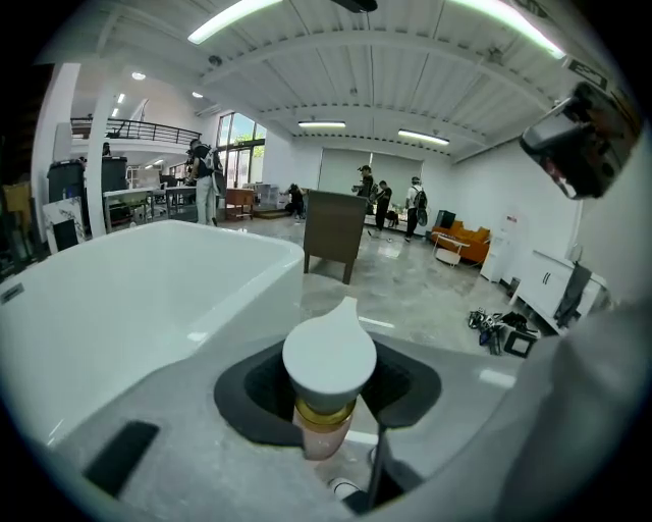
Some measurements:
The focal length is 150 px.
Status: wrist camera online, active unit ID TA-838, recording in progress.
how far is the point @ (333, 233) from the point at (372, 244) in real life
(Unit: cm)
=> 185 centimeters
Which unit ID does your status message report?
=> The status message reports unit ID TA-838.
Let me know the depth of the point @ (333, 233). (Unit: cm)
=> 124 centimeters
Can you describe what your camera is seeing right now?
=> I see a large, bright room with a white ceiling and a shiny floor, where several people are standing in the background beyond a white tub and a brown chair, with a white-topped object close to my gripper.
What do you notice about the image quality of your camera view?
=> The view has strong fisheye distortion with dark, vignetted corners, and the picture looks a little soft.
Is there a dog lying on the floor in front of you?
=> No, I don't see a dog on the floor.
